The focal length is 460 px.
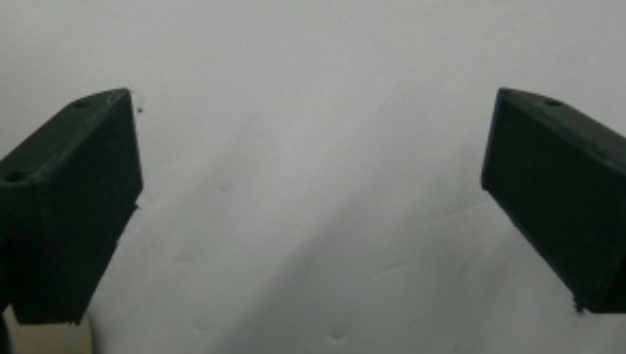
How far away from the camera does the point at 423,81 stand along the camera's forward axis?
0.137m

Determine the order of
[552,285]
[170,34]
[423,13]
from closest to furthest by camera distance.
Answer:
[552,285], [423,13], [170,34]

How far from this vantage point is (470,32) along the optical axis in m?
0.141

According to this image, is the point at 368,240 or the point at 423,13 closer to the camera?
the point at 368,240

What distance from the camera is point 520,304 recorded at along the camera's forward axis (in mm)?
104

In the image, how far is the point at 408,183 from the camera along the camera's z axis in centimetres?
12.3

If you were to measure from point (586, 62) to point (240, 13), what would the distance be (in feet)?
0.385

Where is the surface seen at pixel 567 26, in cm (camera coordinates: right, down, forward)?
(7.4, -4.4, 13.4)

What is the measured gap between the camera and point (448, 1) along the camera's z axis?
15.0 centimetres

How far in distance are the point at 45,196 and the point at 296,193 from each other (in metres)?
0.073

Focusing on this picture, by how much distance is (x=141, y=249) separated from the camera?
13.4 centimetres

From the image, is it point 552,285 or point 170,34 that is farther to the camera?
point 170,34

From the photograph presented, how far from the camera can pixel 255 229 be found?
12.8cm

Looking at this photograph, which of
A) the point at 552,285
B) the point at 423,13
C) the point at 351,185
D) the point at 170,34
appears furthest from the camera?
the point at 170,34

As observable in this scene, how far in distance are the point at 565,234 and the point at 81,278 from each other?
83 mm

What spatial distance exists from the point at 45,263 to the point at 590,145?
89mm

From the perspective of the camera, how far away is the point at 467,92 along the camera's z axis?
5.20 inches

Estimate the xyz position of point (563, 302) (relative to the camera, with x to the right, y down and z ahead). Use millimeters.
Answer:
(53, 26, 102)

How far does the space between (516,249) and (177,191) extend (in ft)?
0.311

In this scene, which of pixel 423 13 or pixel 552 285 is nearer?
pixel 552 285

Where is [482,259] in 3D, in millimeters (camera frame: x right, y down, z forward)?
(39, 19, 110)

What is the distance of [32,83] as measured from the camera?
18.7 cm

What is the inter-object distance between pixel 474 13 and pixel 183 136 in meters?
0.102
